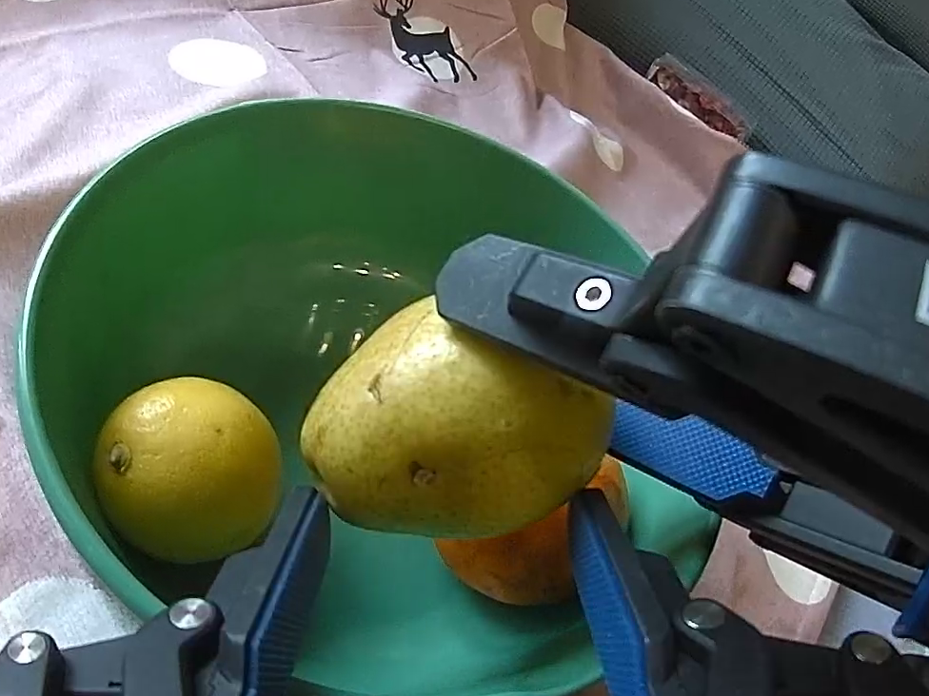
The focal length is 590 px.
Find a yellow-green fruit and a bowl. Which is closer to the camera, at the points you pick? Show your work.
Yellow-green fruit: at (437, 430), depth ≈ 9.9 cm
Bowl: at (242, 249), depth ≈ 20.3 cm
Compare the depths: 9.9 < 20.3
Closer to the camera: yellow-green fruit
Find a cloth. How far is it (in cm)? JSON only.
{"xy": [83, 27], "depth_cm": 29.4}
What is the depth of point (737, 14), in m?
0.530
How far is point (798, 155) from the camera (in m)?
0.516
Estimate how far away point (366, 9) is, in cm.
43.1
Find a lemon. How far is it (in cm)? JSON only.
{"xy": [188, 455], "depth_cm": 12.9}
